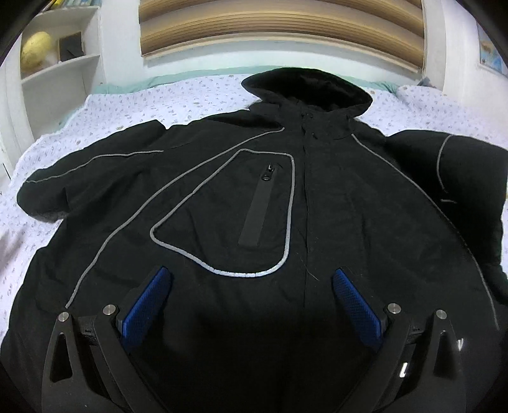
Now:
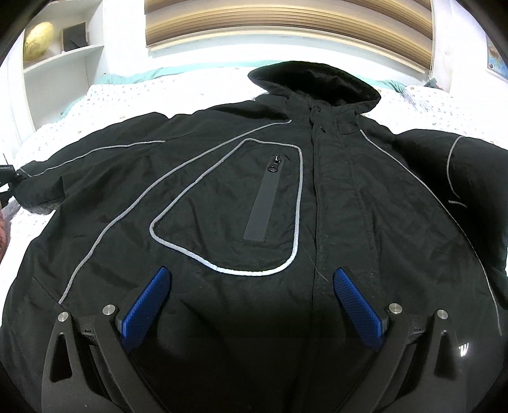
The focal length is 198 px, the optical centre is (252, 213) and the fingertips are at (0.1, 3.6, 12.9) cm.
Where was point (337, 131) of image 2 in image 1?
[329, 136]
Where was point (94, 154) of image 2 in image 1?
[95, 162]
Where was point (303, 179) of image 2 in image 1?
[294, 185]
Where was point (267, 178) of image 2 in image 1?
[260, 186]
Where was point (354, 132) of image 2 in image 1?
[345, 137]
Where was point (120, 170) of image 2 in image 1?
[122, 184]
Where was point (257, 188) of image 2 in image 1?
[251, 196]
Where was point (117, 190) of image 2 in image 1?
[120, 202]
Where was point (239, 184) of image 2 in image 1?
[234, 192]
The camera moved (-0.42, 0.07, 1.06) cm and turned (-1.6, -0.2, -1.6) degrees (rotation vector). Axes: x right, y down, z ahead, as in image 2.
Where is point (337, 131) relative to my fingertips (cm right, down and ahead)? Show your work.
Same point in image 1: (329, 136)
Lens distortion: too large to triangulate
Depth: about 26.3 cm
Right of the camera: about 13.0 cm
Down from the camera: about -12.5 cm
Offset = (right, down, depth) - fingertips = (13.0, -12.5, 26.3) - (0.1, 3.6, 12.9) = (12.9, -16.1, 13.4) cm
If I closed now, would that point be between the fingertips? no
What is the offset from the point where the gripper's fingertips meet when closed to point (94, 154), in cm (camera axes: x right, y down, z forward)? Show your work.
Same point in image 1: (95, 162)
Lens distortion: too large to triangulate
Depth: about 18.7 cm
Right of the camera: about -20.6 cm
Down from the camera: about -7.7 cm
Offset = (right, down, depth) - fingertips = (-20.6, -7.7, 18.7) - (0.1, 3.6, 12.9) = (-20.7, -11.3, 5.8) cm
If I closed now, would that point be between the fingertips? no
